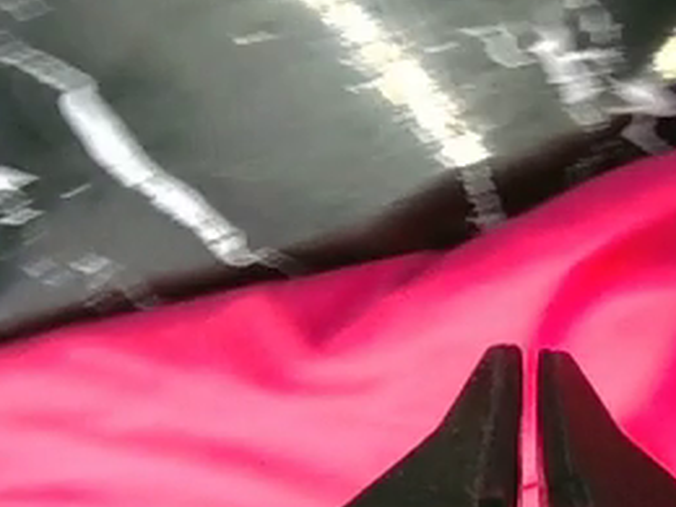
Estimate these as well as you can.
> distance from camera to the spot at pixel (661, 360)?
6.2 in.
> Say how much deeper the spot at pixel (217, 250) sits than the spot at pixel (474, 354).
Looks like 1.2 in.
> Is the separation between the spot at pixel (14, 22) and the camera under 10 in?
Yes
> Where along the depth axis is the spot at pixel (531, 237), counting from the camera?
About 6.5 in.
